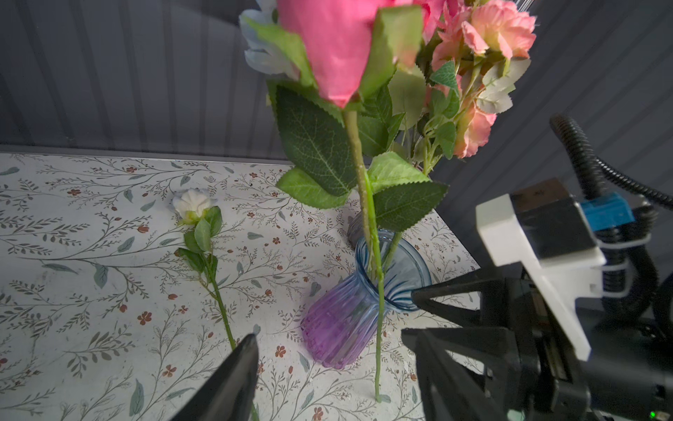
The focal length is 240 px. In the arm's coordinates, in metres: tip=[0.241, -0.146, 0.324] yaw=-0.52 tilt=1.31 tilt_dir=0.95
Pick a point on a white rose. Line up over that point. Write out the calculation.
White rose: at (191, 204)
Where the gripper would land: below the picture
Error right in the picture ≈ -0.173 m
Error up in the picture ≈ 0.287 m
Picture right, in the arm's axes = (cos(yaw), sin(yaw)) = (cos(-0.52), sin(-0.52)) = (0.868, -0.497)
Picture up, in the arm's axes = (-sin(yaw), cos(yaw)) = (0.497, 0.868)
Move = error right × picture right + error up × picture up = -0.173 × (0.868, -0.497) + 0.287 × (0.497, 0.868) = (-0.008, 0.335) m
New position = tip + move = (0.241, -0.146) + (-0.008, 0.335) = (0.233, 0.189) m
Length of the move = √((-0.008)² + 0.335²) = 0.335 m
Lined up before the move (within 0.02 m)? 0.335 ≥ 0.02, so no
